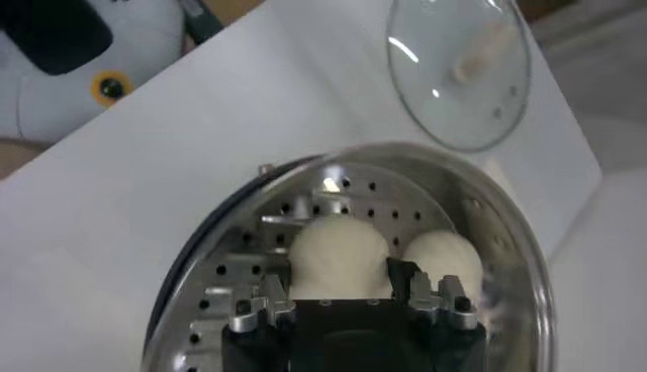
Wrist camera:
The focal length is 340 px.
Give me the range from the camera to the spot at pixel (251, 96).
A. 76 centimeters
B. 39 centimeters
B
Who's closer to the camera, the spot at pixel (239, 127) or the spot at pixel (425, 71)?
A. the spot at pixel (425, 71)
B. the spot at pixel (239, 127)
B
Please compare the spot at pixel (135, 188) and the spot at pixel (540, 220) and say which is nearer to the camera.
A. the spot at pixel (135, 188)
B. the spot at pixel (540, 220)
A
What's the distance between the spot at pixel (540, 220) and the spot at pixel (112, 189)?
A. 28 centimeters
B. 135 centimeters
C. 62 centimeters
D. 297 centimeters
C
how far between the spot at pixel (135, 188) and the spot at pixel (131, 330)
A. 14 centimeters
B. 8 centimeters
C. 25 centimeters
D. 5 centimeters
A
Estimate depth: the spot at pixel (131, 330).
A. 34 centimeters
B. 22 centimeters
A
Find out if the spot at pixel (112, 189) is farther than 50 centimeters from the camera
A. No
B. Yes
A
